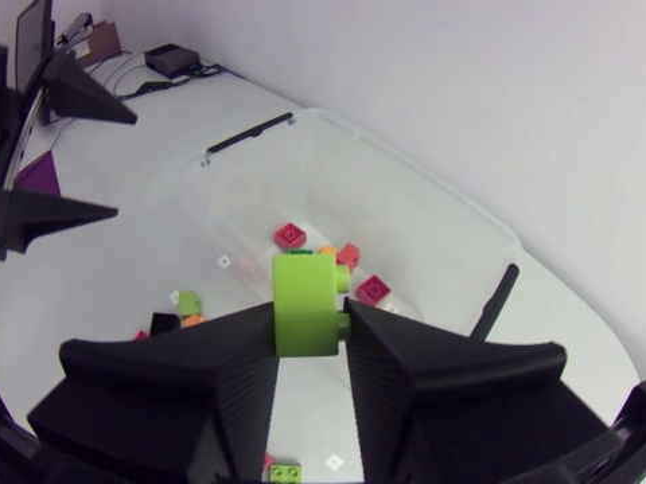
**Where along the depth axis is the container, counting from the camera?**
The container sits about 28.3 centimetres away.

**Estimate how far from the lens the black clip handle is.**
Looks like 19.2 centimetres.

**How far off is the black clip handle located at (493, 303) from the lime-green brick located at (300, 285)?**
My estimate is 17.0 centimetres.

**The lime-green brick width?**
My estimate is 2.0 centimetres.

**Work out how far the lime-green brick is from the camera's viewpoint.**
Depth: 9.2 centimetres.

